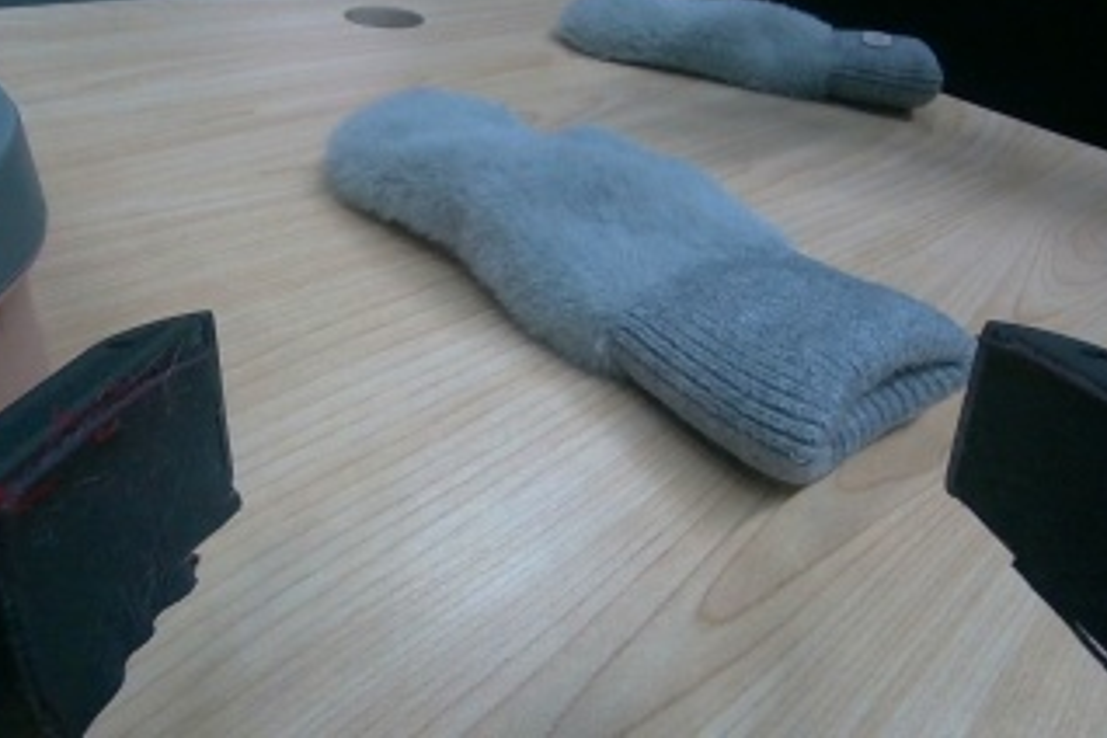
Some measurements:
The camera sees the mitten at pixel 638,273 at a depth of 8.7 in.
The longest visible dimension of the mitten at pixel 638,273 is 8.1 in.
